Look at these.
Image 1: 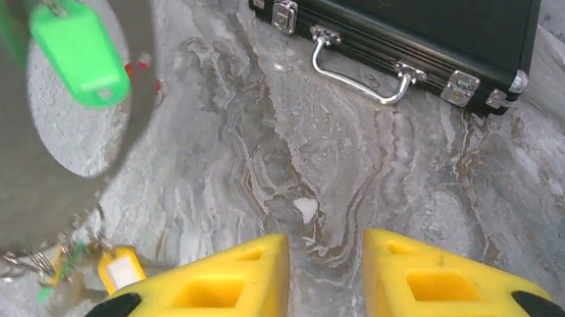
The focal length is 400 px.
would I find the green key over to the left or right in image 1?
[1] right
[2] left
2
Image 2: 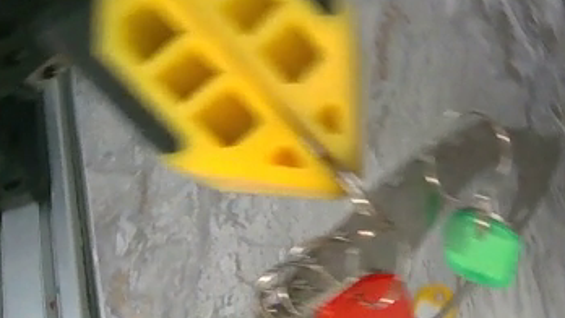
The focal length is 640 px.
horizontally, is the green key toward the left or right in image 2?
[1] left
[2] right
2
